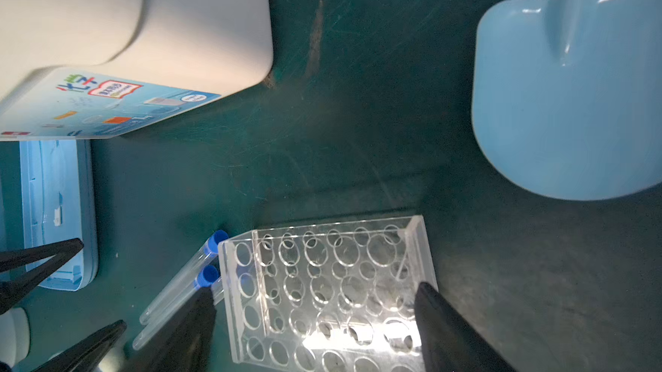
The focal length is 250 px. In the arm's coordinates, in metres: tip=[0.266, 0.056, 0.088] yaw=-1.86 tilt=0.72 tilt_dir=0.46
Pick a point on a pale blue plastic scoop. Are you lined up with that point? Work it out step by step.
Pale blue plastic scoop: pixel (571, 89)
Where the gripper would land if lowered vertically: (369, 240)
Gap right in the image: about 0.095 m
Gap up in the image: about 0.077 m
Image right, in the arm's axes = (cos(yaw), sin(yaw)) = (cos(-1.86), sin(-1.86)) = (-0.285, -0.958)
Image up, in the arm's axes = (-sin(yaw), cos(yaw)) = (0.958, -0.285)
Move = gap right * image right + gap up * image up = 0.095 * (-0.285, -0.958) + 0.077 * (0.958, -0.285) = (0.047, -0.113) m
Goal = tip + move = (0.266, 0.056) + (0.047, -0.113) = (0.313, -0.057) m
Length of the move = sqrt(0.047^2 + (-0.113)^2) = 0.122 m
Lined up (within 0.02 m)? 0.122 >= 0.02, so no
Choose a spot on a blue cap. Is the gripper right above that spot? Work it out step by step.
Blue cap: pixel (207, 276)
Where the gripper would land if lowered vertically: (369, 240)
Gap right in the image: about -0.143 m
Gap up in the image: about -0.047 m
Image right, in the arm's axes = (cos(yaw), sin(yaw)) = (cos(-1.86), sin(-1.86)) = (-0.285, -0.958)
Image up, in the arm's axes = (-sin(yaw), cos(yaw)) = (0.958, -0.285)
Move = gap right * image right + gap up * image up = -0.143 * (-0.285, -0.958) + (-0.047) * (0.958, -0.285) = (-0.004, 0.150) m
Goal = tip + move = (0.266, 0.056) + (-0.004, 0.150) = (0.262, 0.206) m
Length of the move = sqrt((-0.004)^2 + 0.150^2) = 0.150 m
Lined up (within 0.02 m)? 0.150 >= 0.02, so no
